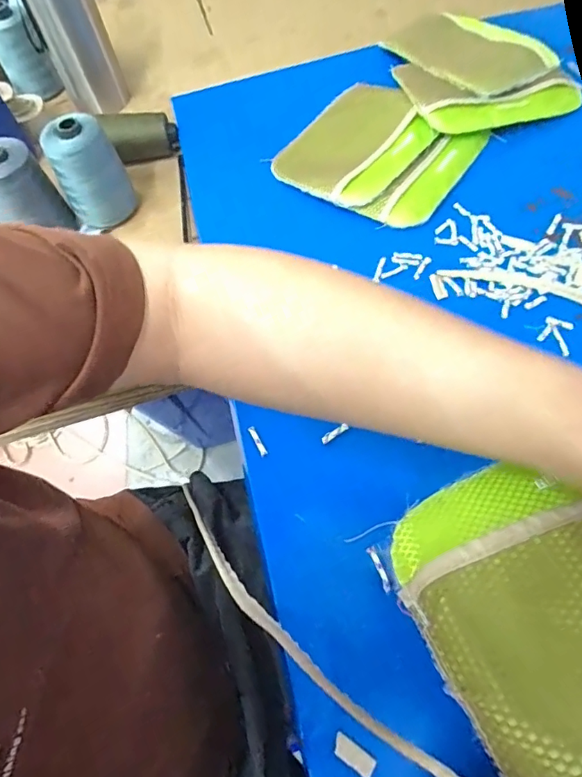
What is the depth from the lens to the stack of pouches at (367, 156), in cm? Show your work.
Edge pixels: (272, 171), (490, 134)
Actual size across the view ≈ 24.9 cm
Apparent size = √((490 - 272)² + (171 - 134)²) = 221 px
Focal length ≈ 490 px
Depth = focal length × actual size / apparent size = 490 × 24.9 / 221 = 55.2 cm
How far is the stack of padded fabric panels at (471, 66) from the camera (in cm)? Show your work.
Edge pixels: (400, 86), (558, 56)
Actual size across the view ≈ 19.9 cm
Apparent size = √((558 - 400)² + (86 - 56)²) = 161 px
Depth = focal length × actual size / apparent size = 490 × 19.9 / 161 = 60.6 cm
